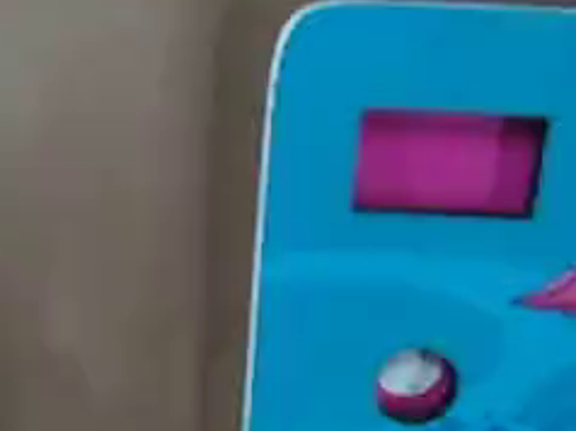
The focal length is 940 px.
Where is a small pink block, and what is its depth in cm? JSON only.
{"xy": [424, 161], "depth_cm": 12.8}
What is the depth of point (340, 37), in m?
0.12
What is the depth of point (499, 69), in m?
0.12
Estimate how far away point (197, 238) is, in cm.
13.5
